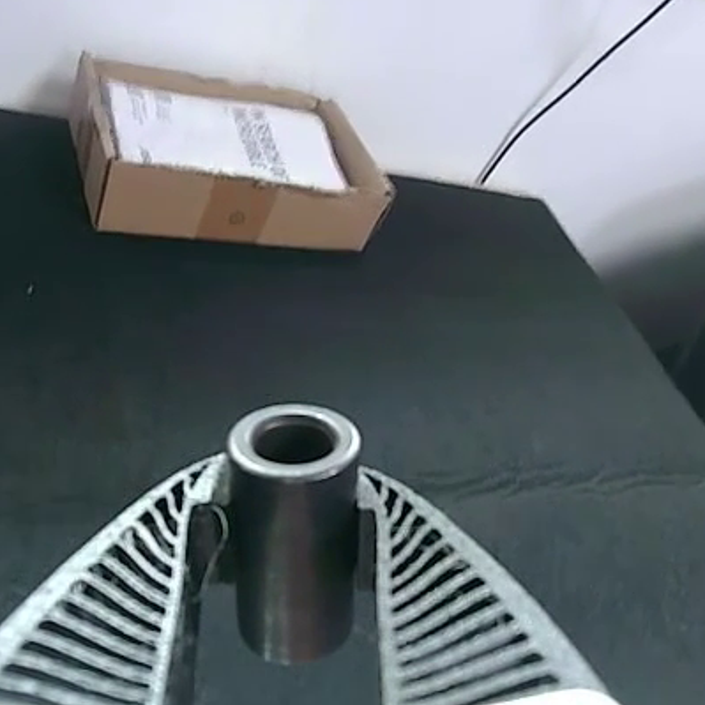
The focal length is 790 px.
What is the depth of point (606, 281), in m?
0.872
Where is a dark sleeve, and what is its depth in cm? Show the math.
Pixel: (292, 534)
Opposite edges: (230, 533), (357, 533)
Apparent size = 357 - 230 = 127 px
Actual size ~ 2.0 cm
Depth = focal length * actual size / apparent size = 790 * 2.0 / 127 = 12.4 cm
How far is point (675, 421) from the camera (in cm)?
56.7
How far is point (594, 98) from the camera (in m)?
0.677
